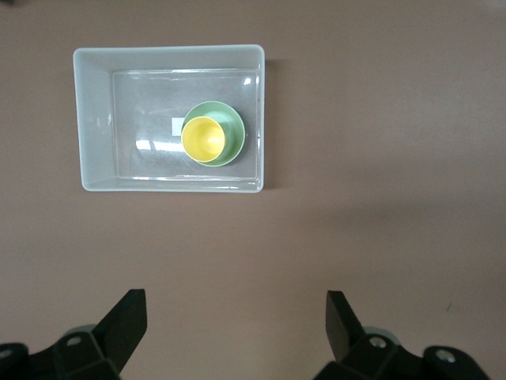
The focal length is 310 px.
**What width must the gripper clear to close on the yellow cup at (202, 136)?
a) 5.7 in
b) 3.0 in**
b

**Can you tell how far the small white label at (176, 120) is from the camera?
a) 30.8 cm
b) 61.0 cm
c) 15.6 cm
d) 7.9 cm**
b

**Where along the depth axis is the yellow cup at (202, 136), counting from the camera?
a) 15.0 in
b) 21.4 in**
b

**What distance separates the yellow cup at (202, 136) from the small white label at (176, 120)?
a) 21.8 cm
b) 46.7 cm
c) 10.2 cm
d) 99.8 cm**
c

